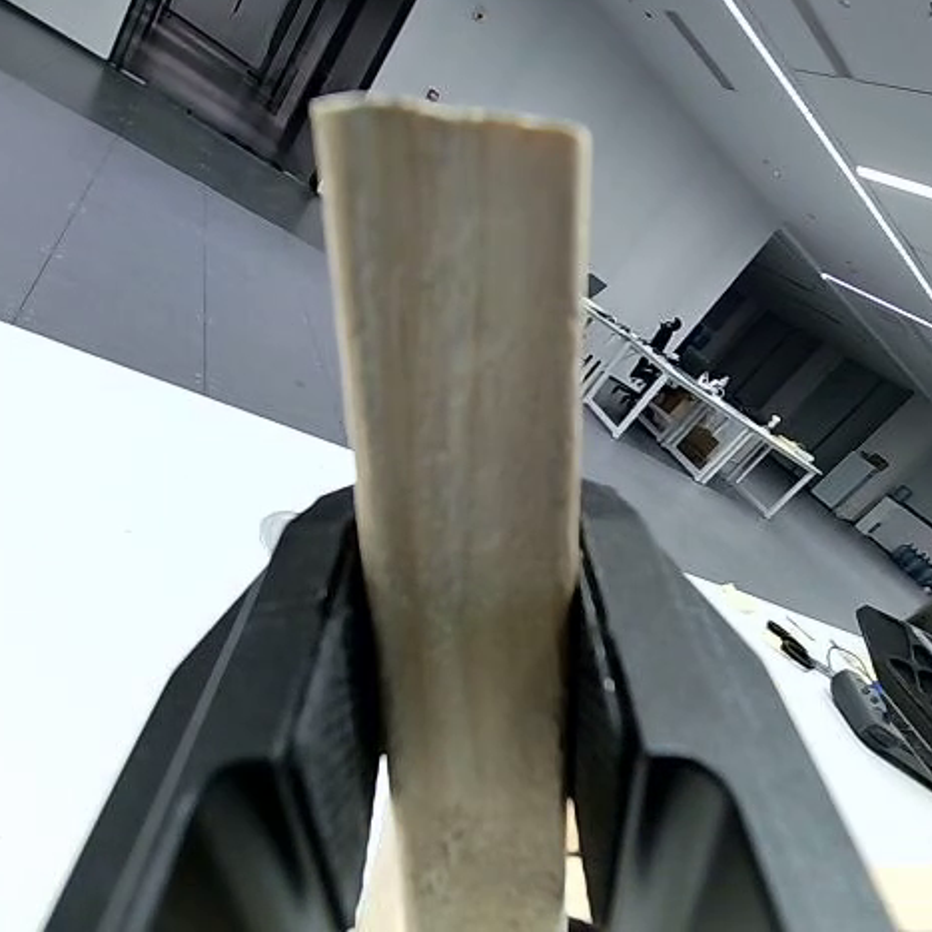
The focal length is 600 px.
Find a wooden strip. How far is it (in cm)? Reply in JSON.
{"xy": [456, 208], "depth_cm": 5.7}
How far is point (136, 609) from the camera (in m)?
0.268
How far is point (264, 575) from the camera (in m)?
0.065
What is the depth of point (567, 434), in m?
0.062
